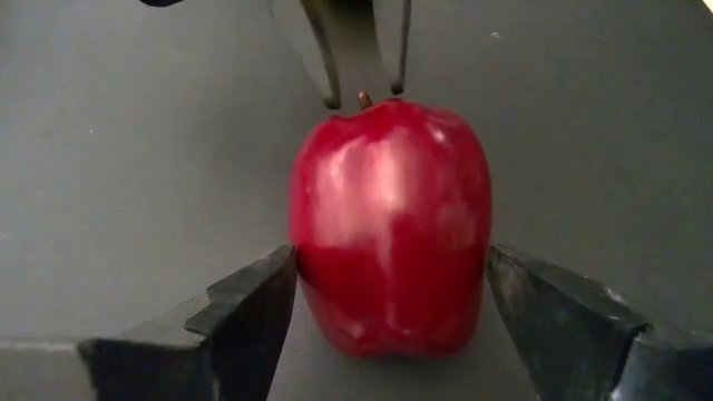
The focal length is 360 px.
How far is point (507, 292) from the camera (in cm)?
9.3
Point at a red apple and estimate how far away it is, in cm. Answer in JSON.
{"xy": [390, 189], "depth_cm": 9.6}
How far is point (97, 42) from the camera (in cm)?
23.4
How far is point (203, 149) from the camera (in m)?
0.19
